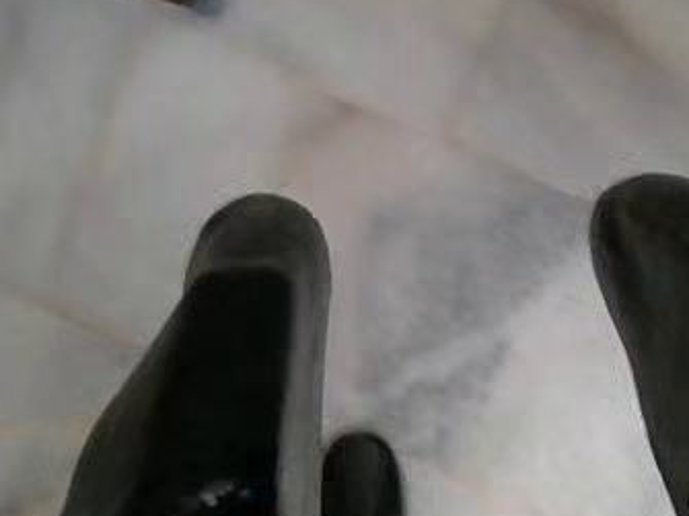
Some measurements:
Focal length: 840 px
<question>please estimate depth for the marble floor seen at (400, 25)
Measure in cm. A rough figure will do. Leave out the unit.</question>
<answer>70</answer>
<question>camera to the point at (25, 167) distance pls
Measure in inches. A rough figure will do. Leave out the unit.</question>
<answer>28</answer>
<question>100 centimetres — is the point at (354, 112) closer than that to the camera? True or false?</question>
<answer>True</answer>
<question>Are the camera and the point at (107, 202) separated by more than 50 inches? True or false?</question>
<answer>False</answer>
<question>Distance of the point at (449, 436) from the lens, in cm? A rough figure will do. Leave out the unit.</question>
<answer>65</answer>
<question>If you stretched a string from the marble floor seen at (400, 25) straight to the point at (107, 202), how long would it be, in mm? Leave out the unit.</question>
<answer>283</answer>
